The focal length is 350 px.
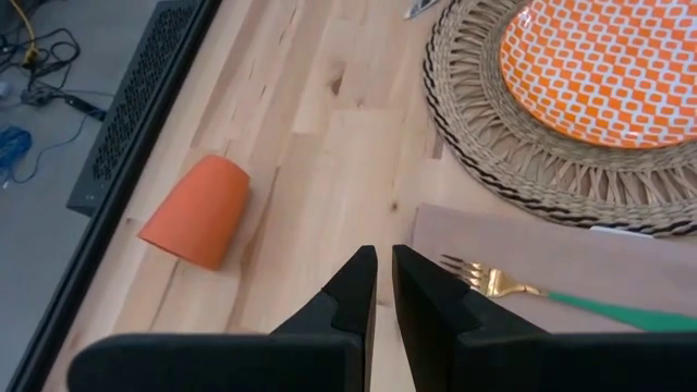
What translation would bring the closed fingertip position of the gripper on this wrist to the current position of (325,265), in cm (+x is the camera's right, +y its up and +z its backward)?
(-3.6, -4.7, -24.2)

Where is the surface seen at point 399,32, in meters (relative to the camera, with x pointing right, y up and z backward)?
(0.061, 0.212, -0.445)

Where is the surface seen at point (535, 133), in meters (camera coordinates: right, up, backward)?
(0.186, 0.067, -0.355)

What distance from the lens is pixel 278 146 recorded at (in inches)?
16.39

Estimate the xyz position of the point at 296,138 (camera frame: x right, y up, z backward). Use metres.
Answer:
(-0.064, 0.071, -0.415)

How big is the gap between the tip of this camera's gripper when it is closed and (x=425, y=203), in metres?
0.24

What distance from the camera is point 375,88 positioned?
41.9cm

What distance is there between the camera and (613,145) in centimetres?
31.0

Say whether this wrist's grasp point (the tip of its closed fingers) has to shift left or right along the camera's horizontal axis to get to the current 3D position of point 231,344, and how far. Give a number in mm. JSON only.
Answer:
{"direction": "left", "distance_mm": 22}

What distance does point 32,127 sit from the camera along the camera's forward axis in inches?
69.60

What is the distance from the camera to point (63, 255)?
4.737ft

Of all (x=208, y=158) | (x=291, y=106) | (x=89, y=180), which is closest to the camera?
(x=208, y=158)

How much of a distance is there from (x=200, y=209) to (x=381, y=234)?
0.18 metres

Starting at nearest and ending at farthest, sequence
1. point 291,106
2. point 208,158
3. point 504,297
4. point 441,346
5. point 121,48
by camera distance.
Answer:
point 441,346, point 504,297, point 208,158, point 291,106, point 121,48

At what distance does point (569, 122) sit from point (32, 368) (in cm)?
58.5

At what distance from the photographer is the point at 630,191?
1.035 feet

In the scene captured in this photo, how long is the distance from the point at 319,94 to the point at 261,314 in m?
0.26

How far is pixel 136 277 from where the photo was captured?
38.9 centimetres

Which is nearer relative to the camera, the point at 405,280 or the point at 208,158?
the point at 405,280

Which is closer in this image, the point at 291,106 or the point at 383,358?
the point at 383,358

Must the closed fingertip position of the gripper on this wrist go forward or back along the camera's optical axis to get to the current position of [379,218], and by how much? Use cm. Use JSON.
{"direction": "forward", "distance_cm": 24.8}

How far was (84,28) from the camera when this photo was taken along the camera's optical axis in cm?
200.9

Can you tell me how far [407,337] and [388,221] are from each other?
27.1cm

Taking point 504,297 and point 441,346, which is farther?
point 504,297

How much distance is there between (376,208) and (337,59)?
0.21 meters

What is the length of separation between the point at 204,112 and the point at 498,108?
0.36 metres

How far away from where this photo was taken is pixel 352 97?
0.42 m
